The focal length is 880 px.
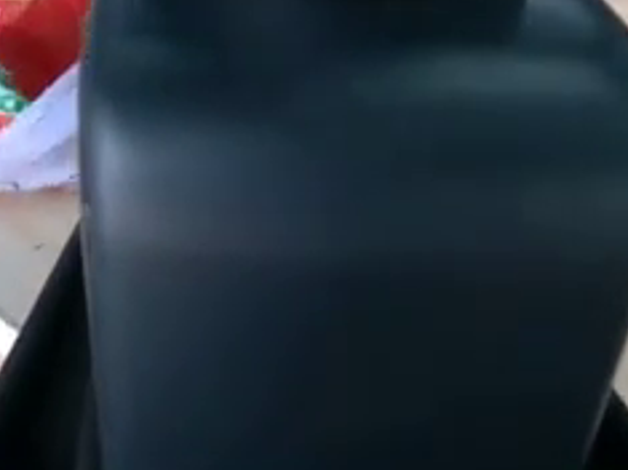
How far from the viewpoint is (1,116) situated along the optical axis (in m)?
0.508

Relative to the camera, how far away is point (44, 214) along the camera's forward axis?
0.475 metres

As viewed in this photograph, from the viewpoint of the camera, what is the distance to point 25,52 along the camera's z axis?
53.8 cm

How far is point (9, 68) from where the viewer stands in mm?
522
